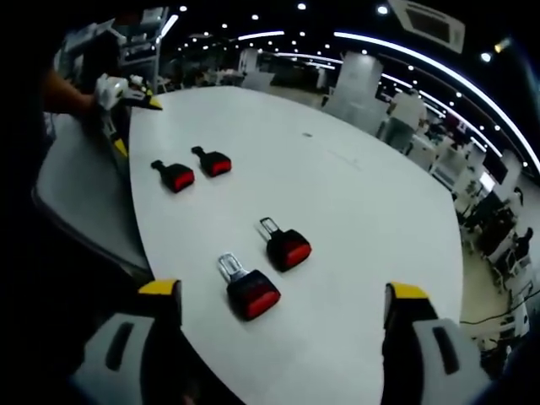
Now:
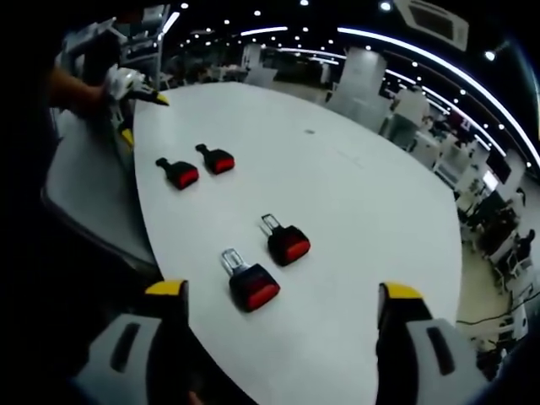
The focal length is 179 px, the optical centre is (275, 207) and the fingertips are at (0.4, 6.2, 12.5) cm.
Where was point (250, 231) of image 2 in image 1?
[247, 235]
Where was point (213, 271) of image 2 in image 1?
[209, 277]
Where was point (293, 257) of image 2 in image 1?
[293, 262]
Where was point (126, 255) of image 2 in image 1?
[121, 260]
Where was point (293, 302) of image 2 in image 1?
[294, 308]
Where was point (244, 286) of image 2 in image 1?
[242, 293]
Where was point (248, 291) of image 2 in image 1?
[247, 299]
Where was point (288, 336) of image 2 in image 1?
[290, 343]
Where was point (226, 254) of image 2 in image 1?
[223, 259]
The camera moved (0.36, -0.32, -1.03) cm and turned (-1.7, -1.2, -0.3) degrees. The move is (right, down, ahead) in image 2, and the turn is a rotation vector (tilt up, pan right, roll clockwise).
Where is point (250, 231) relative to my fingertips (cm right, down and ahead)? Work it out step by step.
Same point in image 1: (247, 235)
Lens distortion: small
Corrected for the turn = (247, 235) rotated by (1.7, 1.2, 0.3) degrees = (251, 229)
Parallax in y = 229 - 231 = -2 px, too small to triangulate
Estimated depth: about 27.9 cm
Right of the camera: about -4.0 cm
Down from the camera: about 3.9 cm
From the fingertips = (right, down, depth) - fingertips = (-4.0, 3.9, 27.9) - (0.4, 6.2, 12.5) = (-4.4, -2.3, 15.4) cm
Would the fingertips close on that exact spot? no
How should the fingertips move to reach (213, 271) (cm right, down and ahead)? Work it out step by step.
Same point in image 1: (209, 277)
Lens distortion: small
Corrected for the turn = (209, 277) rotated by (1.7, 1.2, 0.3) degrees = (214, 270)
Parallax in x = 214 - 213 = 1 px, too small to triangulate
Estimated depth: about 22.1 cm
Right of the camera: about -8.5 cm
Down from the camera: about 8.7 cm
From the fingertips = (right, down, depth) - fingertips = (-8.5, 8.7, 22.1) - (0.4, 6.2, 12.5) = (-8.9, 2.5, 9.6) cm
Would the fingertips close on that exact spot? no
